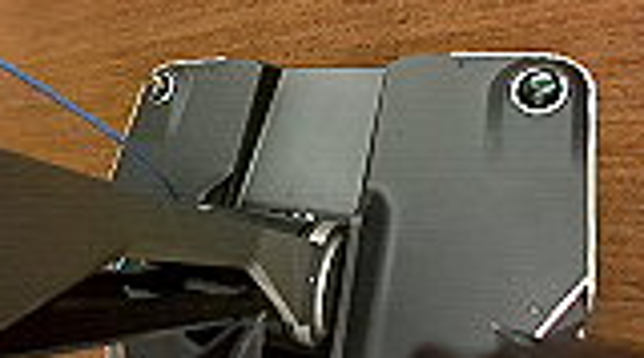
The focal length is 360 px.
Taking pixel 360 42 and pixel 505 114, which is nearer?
pixel 505 114

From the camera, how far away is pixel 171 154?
1.808 ft

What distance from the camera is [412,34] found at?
559mm

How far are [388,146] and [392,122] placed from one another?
0.03m

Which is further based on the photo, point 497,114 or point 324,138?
point 324,138

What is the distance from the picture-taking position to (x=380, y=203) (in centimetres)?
41.9

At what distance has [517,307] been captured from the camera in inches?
14.36

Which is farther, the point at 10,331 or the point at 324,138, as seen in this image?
the point at 324,138

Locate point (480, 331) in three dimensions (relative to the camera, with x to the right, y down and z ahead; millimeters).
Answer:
(162, 157, 370)

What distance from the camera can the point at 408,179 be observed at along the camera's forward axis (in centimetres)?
41.9

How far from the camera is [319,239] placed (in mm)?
372

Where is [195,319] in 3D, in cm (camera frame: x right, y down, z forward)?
(-7.9, 8.8, 22.7)

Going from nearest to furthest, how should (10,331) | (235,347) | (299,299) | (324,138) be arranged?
(235,347), (10,331), (299,299), (324,138)

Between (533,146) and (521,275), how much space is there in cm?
13.8

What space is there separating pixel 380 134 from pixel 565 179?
20.2 centimetres

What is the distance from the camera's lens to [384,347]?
0.38 metres

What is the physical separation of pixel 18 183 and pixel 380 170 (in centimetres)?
33.7

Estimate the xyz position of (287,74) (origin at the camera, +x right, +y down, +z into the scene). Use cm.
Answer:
(-5.3, -16.4, 56.9)

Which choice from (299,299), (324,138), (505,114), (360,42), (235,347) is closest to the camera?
(235,347)

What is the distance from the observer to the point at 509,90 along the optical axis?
16.19 inches

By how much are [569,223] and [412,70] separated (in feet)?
0.81

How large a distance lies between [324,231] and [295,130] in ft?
0.64

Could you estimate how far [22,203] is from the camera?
0.17 metres
